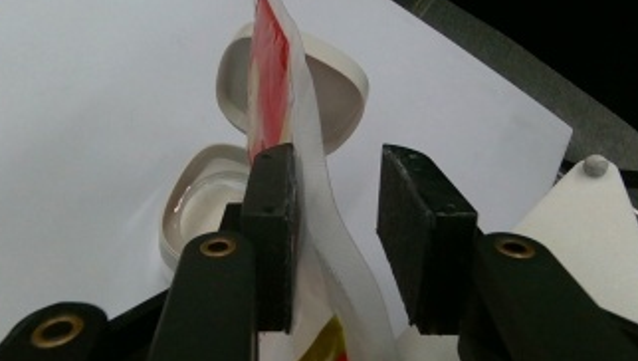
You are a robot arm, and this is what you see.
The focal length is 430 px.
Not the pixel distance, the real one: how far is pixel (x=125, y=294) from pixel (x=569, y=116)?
157.1 cm
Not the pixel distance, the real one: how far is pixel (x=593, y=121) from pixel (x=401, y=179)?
165.0 cm
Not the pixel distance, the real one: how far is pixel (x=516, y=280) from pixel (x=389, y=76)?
38.2 cm
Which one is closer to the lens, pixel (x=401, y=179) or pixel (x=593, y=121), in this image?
Pixel (x=401, y=179)
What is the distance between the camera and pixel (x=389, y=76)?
43.0 cm
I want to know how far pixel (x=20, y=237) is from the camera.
28.1 cm
